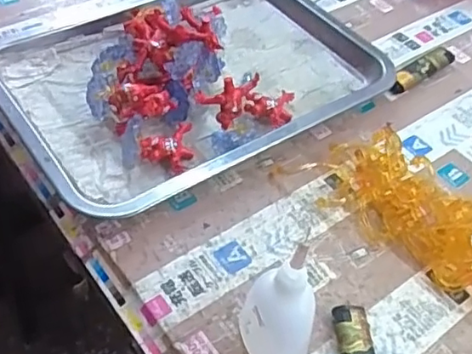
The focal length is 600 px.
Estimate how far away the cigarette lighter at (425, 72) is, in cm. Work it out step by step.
Edges: (389, 92), (454, 55)
Real span ≈ 6.6 cm
Span in the image = √((454 − 389)² + (92 − 55)²) = 75 px
Depth = focal length × real span ÷ span in the image = 600 × 6.6 ÷ 75 = 52.8 cm
